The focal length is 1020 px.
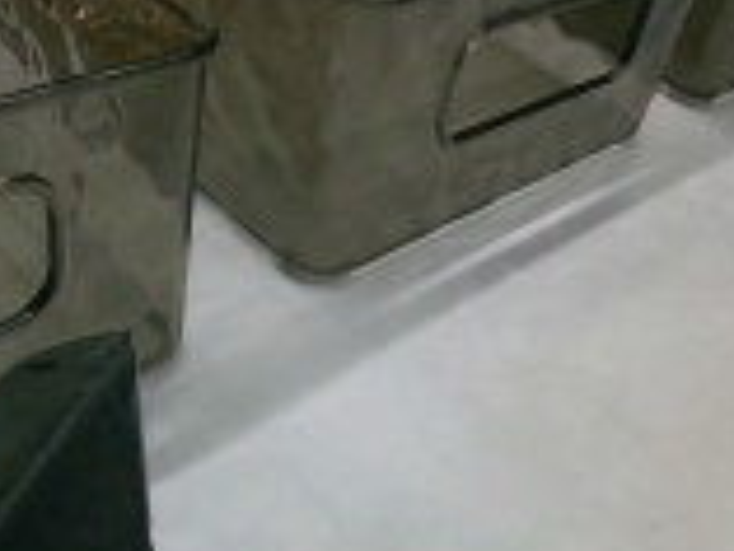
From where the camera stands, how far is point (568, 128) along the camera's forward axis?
0.29m

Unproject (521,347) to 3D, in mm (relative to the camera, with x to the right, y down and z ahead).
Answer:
(38, 18, 246)

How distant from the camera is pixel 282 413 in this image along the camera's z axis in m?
0.22

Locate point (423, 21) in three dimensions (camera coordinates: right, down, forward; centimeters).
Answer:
(1.2, -5.3, 21.4)

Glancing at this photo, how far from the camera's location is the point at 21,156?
0.16 m

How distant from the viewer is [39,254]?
0.18 m

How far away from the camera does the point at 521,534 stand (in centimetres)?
20.1

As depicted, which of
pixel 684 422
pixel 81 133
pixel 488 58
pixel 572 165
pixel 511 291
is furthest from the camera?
pixel 488 58

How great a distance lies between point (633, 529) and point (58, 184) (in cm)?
13.1

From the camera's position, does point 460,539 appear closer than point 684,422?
Yes

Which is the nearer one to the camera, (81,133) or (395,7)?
(81,133)

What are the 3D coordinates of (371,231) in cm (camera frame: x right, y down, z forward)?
(0.1, -1.1, 25.2)

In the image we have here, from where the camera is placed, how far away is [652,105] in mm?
356

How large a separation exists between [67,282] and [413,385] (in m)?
0.08

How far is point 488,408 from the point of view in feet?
0.75

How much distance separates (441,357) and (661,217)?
0.10 m

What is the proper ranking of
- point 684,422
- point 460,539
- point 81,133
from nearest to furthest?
point 81,133, point 460,539, point 684,422

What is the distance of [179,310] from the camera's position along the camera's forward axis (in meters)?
0.21

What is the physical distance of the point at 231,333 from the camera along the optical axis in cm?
23.3

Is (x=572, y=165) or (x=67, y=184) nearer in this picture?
(x=67, y=184)

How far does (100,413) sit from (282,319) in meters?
0.15

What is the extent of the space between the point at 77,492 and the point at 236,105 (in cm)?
16.9

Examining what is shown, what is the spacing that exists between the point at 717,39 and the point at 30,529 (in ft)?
1.07
